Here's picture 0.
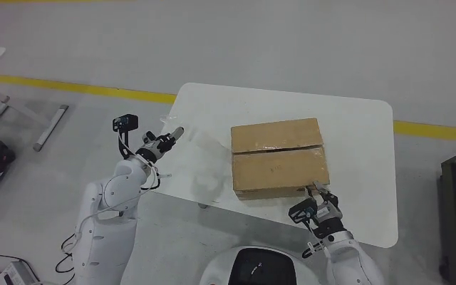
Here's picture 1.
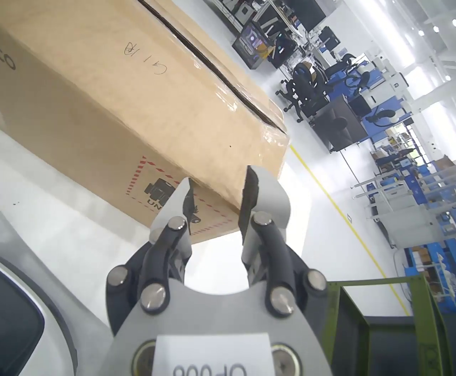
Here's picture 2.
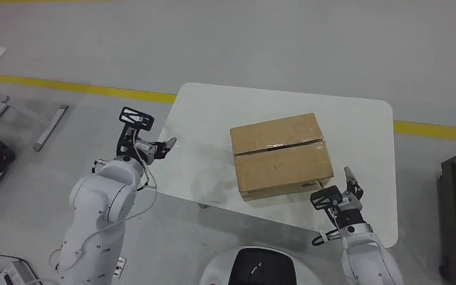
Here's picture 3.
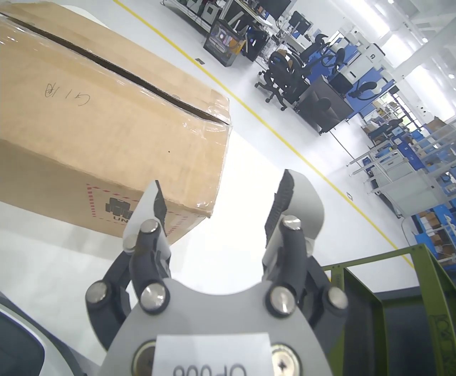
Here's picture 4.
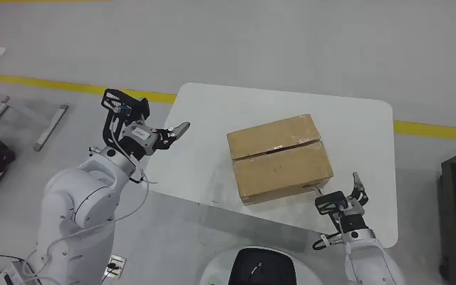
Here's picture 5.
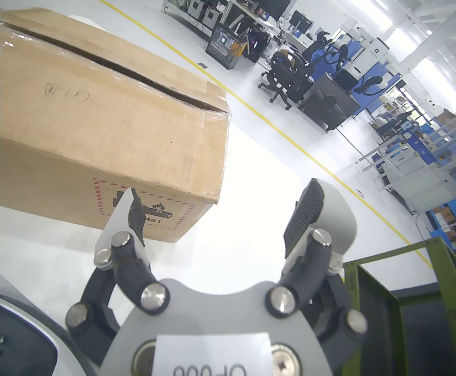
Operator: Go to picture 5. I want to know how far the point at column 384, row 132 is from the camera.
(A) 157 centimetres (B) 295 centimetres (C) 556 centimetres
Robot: (C)
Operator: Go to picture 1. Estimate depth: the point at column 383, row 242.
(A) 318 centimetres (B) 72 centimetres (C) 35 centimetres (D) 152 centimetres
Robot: (A)
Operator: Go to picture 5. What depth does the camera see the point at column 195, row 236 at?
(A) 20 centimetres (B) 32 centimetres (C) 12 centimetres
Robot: (B)
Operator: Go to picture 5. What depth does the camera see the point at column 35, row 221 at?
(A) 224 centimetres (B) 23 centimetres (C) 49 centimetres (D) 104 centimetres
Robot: (B)
